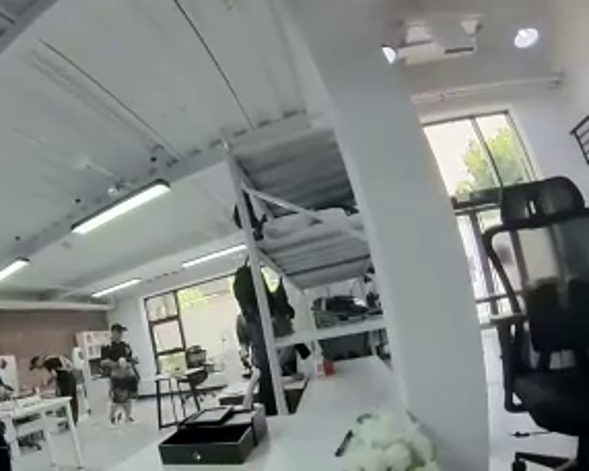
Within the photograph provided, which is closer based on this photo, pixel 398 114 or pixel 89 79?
pixel 398 114

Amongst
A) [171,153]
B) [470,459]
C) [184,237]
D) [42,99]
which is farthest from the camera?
[184,237]

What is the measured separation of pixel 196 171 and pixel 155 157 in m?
0.419

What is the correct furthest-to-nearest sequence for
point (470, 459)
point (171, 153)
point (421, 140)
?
point (171, 153), point (421, 140), point (470, 459)

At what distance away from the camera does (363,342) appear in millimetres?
3115

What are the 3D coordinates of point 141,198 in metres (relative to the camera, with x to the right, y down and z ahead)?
(-1.387, -0.412, 2.743)

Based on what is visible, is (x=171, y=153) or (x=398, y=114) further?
(x=171, y=153)

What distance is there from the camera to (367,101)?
3.615 feet

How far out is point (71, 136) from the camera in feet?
7.084

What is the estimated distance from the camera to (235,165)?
4.583ft

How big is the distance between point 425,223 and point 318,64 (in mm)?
666

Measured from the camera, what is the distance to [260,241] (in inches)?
52.29

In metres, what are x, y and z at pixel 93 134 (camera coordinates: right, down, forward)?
(-1.539, -0.929, 2.258)

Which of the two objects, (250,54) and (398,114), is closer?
(398,114)

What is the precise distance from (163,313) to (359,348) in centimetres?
317.9

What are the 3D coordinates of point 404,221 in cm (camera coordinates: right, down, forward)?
(32.9, -5.1, 98.7)

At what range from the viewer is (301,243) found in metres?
1.519

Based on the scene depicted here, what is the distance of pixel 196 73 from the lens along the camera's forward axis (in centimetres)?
216.4

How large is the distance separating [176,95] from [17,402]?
10.055 ft

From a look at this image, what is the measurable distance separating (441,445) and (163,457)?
82.5 cm

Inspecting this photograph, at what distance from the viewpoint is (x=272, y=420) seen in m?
0.913

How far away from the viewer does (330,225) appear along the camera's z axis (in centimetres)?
131.2

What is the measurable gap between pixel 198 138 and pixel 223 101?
1.604ft
